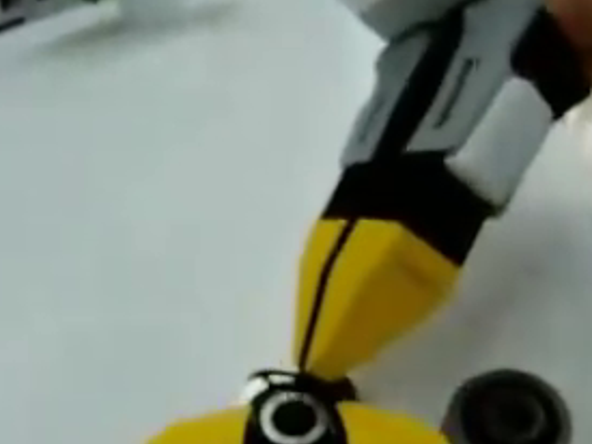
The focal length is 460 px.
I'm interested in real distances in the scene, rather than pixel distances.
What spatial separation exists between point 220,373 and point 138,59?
0.49 metres

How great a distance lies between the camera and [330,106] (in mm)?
364

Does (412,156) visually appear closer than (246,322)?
Yes

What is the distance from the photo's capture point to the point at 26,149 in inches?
13.10

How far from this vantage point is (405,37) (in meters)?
0.17

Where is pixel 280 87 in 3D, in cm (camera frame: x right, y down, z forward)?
(-1.3, -12.3, 40.6)

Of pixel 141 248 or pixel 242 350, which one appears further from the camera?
pixel 141 248

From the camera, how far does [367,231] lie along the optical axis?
0.398 ft

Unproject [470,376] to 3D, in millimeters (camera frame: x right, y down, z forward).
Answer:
(65, 58, 156)

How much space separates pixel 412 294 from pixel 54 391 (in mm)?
138

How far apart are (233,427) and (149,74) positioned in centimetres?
45.6

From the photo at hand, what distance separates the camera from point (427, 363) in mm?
163

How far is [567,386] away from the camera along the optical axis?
14.5 centimetres

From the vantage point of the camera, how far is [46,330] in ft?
0.58

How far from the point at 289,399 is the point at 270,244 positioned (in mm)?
105

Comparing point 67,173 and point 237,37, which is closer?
point 67,173

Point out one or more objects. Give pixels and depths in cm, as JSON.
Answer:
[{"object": "wheel", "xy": [296, 423], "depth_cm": 12.4}]

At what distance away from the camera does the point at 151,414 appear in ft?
0.48
